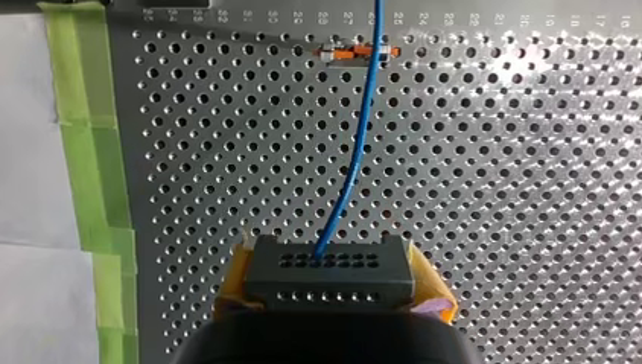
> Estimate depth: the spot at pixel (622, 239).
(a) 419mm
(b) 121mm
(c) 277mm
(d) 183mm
(a)
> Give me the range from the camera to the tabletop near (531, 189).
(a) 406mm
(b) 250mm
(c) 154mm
(a)
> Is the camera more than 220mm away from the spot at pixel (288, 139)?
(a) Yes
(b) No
(a)
